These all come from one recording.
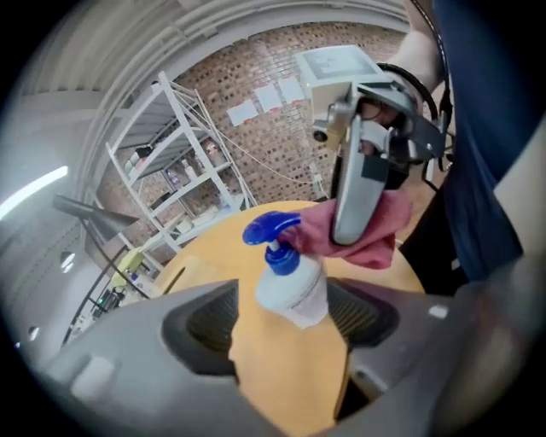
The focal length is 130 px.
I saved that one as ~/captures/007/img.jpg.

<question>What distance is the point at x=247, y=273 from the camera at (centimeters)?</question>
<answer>31.6</answer>
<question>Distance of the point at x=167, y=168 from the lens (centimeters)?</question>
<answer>127.1</answer>
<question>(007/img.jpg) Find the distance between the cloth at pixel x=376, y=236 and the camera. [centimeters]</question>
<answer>10.2</answer>
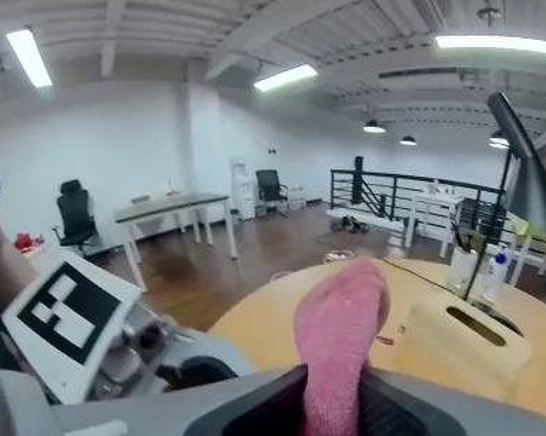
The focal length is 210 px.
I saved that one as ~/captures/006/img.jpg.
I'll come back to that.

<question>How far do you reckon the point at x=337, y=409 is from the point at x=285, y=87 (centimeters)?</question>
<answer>503.5</answer>
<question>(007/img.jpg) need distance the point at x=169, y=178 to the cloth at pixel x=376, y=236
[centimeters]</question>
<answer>201.8</answer>
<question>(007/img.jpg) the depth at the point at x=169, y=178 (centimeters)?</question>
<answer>134.6</answer>
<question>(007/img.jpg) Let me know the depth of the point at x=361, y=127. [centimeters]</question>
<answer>8.6</answer>
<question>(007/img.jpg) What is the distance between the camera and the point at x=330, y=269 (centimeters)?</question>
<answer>23.6</answer>
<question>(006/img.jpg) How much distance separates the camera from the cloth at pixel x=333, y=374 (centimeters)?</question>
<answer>7.2</answer>
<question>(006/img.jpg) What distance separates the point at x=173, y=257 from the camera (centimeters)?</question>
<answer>276.0</answer>
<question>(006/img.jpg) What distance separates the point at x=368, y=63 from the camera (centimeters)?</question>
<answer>300.4</answer>
